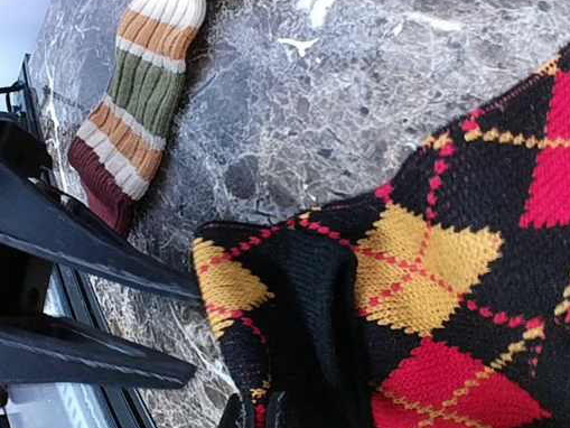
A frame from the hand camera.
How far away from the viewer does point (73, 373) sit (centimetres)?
That's 9 cm.
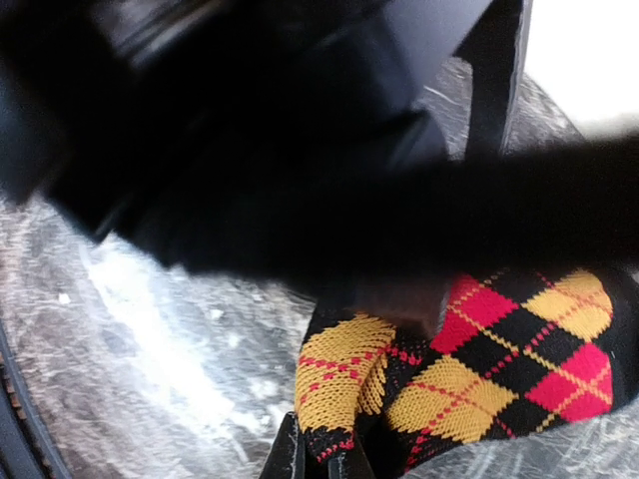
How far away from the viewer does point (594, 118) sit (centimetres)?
That's 14 cm.
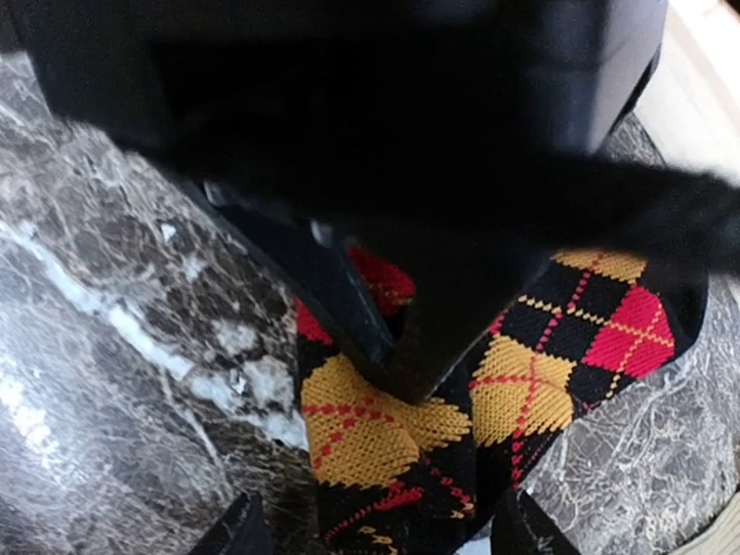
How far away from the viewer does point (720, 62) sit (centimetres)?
That's 16 cm.
